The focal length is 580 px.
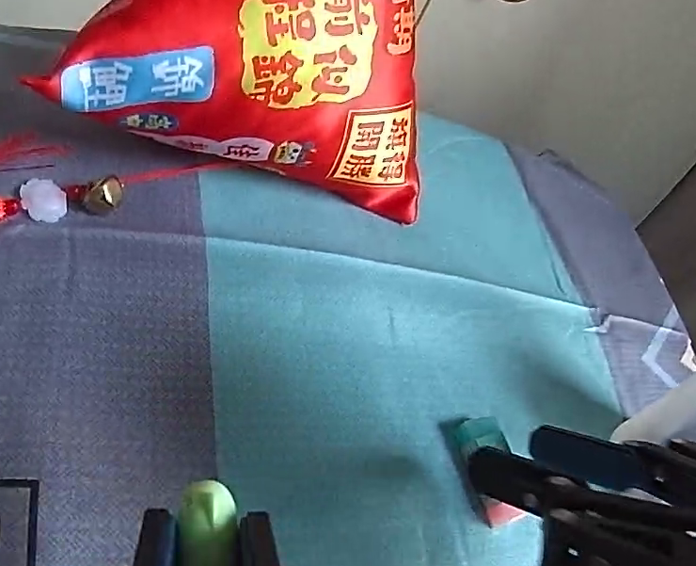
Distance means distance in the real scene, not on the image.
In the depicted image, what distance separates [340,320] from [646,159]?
745 millimetres

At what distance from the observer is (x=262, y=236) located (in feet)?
0.88

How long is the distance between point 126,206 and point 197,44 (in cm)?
8.5

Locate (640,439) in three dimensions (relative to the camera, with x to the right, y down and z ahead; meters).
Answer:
(0.164, 0.075, 0.278)

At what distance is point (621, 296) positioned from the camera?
403 millimetres

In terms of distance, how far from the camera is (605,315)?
371 mm

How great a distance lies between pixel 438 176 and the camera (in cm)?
37.9

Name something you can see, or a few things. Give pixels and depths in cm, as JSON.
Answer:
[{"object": "red triangular pillow", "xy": [269, 42], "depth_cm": 21.2}]

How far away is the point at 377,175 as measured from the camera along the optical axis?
289mm

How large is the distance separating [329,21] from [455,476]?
0.637 feet

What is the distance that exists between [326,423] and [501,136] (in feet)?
1.99

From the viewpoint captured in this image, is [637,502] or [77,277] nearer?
[637,502]

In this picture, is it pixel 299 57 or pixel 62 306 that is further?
pixel 299 57

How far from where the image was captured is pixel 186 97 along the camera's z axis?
0.701 ft

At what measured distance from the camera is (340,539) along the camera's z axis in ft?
0.63

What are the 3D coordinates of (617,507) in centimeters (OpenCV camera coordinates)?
(8.6, 6.3, 15.5)

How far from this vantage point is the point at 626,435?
289mm

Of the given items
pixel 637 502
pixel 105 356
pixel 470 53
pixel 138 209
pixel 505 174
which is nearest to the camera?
pixel 637 502
